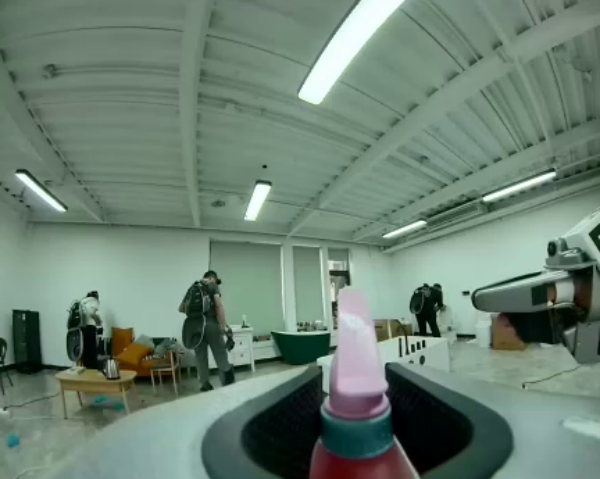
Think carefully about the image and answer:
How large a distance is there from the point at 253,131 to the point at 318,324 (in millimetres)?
3877

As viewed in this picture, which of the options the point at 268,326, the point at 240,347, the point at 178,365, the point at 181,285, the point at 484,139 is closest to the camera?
the point at 484,139

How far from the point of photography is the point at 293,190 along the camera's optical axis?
131.50 inches

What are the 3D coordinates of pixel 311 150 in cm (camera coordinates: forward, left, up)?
(245.8, -11.6, 106.2)

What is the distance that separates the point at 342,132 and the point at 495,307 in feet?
7.797

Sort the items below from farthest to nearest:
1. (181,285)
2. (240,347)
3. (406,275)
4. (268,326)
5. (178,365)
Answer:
(406,275), (268,326), (181,285), (240,347), (178,365)

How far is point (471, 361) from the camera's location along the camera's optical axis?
2.148 meters

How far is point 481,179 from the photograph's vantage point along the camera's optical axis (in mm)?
2400

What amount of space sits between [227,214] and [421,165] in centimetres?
346.4

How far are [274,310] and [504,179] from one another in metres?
5.159

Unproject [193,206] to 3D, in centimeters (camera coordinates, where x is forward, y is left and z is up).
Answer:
(327.4, 167.5, 54.2)

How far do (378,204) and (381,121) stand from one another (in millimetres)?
2020

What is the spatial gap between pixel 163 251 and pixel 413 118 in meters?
4.508

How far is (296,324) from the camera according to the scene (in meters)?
4.400

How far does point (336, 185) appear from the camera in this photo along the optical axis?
2.975 m

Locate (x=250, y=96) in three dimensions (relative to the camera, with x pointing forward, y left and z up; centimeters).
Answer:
(174.1, 47.3, 126.5)

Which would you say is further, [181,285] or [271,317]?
[271,317]

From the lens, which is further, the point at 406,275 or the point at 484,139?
the point at 406,275

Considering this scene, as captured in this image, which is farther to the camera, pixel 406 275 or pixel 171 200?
pixel 406 275

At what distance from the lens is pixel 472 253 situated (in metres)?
3.557

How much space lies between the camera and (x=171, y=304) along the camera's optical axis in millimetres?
3663

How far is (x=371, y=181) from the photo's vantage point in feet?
9.982

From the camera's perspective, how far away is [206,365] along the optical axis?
7.901 feet
